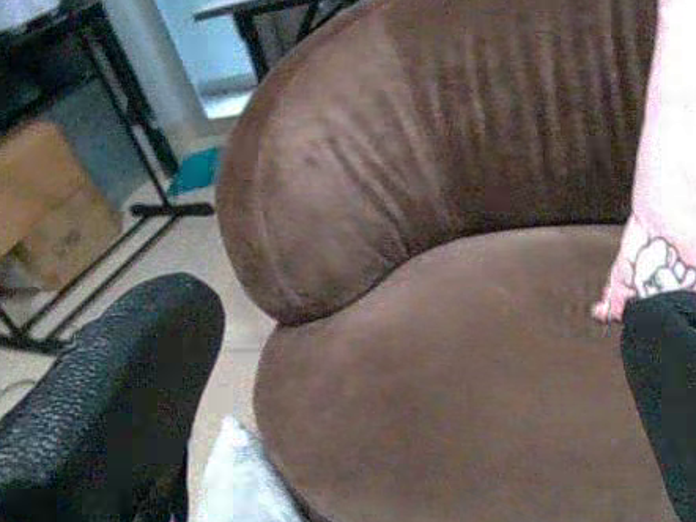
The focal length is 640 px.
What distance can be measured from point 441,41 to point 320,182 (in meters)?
0.253

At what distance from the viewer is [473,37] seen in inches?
33.69

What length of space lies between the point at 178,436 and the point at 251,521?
2.192ft

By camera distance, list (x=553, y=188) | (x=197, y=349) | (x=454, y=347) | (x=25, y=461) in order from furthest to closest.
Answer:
(x=553, y=188), (x=454, y=347), (x=197, y=349), (x=25, y=461)

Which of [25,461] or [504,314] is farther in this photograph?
[504,314]

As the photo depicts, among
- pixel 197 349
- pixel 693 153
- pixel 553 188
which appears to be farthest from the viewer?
pixel 553 188

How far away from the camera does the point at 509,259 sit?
0.859 meters

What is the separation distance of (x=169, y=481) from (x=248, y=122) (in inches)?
32.35

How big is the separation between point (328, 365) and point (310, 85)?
1.215 feet

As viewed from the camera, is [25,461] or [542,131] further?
[542,131]

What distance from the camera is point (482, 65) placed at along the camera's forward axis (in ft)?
2.803

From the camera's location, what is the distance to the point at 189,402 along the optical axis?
8.7 centimetres

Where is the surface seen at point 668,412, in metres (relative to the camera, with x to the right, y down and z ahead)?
(0.044, 0.021, 0.086)

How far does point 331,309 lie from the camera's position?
890 mm

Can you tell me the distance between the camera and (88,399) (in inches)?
2.61

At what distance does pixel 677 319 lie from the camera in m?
0.084

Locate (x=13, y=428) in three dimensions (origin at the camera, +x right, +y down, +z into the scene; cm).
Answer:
(-3.3, 1.6, 6.4)

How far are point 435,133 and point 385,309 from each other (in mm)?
254

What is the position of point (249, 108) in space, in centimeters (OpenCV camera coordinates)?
(-13.3, -20.9, 88.6)

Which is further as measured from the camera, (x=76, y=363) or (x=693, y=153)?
(x=693, y=153)

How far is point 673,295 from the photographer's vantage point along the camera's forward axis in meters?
0.092

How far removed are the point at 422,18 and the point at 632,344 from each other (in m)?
0.853

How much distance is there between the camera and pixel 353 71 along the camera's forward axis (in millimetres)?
877
